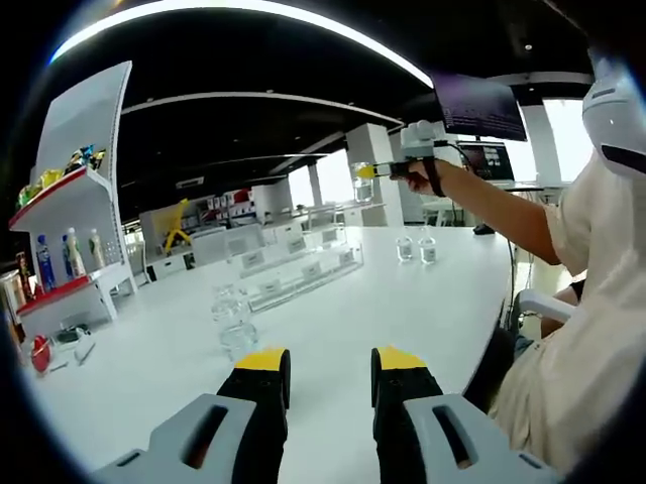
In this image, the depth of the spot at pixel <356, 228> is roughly 1.295 meters.
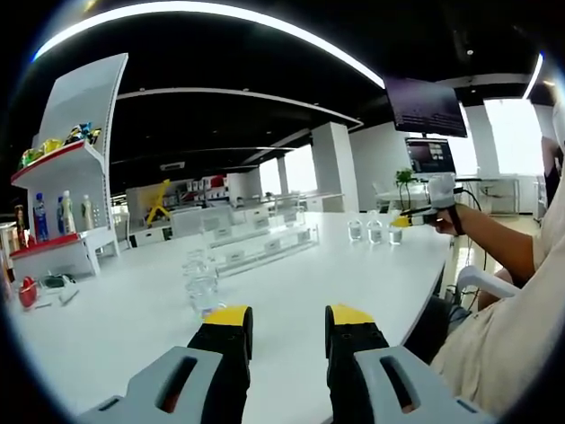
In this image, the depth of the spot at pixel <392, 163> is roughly 4.330 meters.
